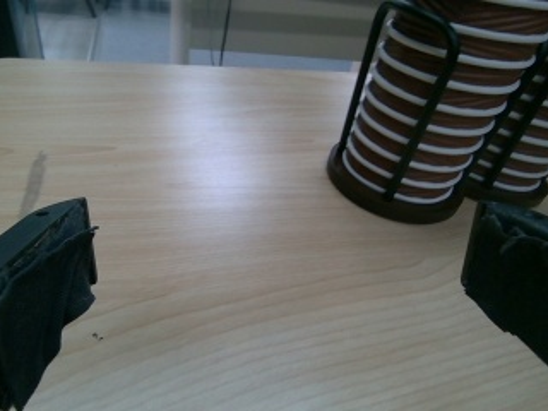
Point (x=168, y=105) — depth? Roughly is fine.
35 centimeters
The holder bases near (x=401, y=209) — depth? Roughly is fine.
27 centimeters
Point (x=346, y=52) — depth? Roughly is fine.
175 centimeters
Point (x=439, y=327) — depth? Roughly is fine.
21 centimeters
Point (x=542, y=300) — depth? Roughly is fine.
8 centimeters
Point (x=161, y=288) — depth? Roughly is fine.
19 centimeters
